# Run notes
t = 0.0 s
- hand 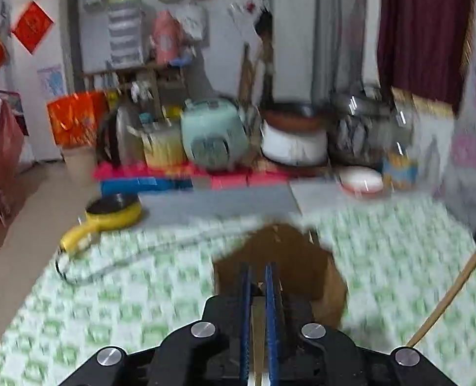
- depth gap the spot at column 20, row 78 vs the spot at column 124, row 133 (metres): 0.884
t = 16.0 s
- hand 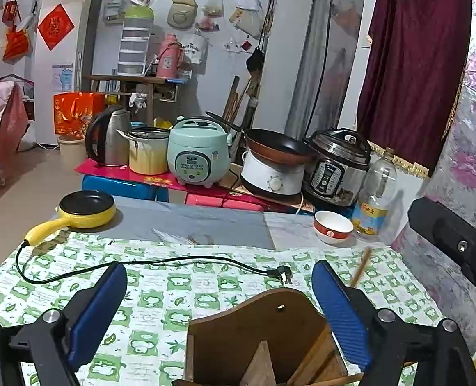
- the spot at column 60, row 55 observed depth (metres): 1.544
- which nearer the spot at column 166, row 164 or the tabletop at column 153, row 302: tabletop at column 153, row 302
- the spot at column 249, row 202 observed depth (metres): 0.836
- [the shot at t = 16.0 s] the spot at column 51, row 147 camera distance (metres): 1.964
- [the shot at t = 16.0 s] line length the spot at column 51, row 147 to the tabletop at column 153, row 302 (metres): 2.402
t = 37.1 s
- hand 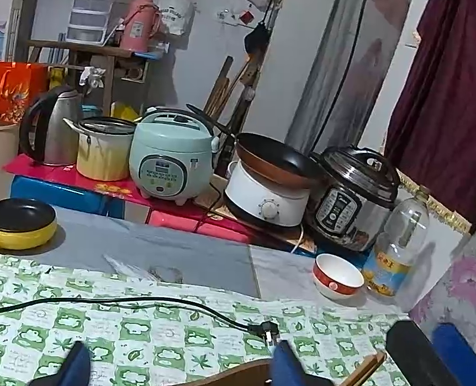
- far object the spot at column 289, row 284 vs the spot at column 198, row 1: spot at column 198, row 1
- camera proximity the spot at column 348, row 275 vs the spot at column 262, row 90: spot at column 348, row 275
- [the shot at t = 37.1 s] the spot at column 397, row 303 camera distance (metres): 0.740
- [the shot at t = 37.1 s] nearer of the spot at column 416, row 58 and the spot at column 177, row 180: spot at column 177, row 180
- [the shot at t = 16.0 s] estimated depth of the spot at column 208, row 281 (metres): 0.451
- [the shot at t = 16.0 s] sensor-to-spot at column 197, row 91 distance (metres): 2.193
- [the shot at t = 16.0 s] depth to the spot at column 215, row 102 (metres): 2.262
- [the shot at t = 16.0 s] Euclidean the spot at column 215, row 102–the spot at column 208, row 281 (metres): 2.083
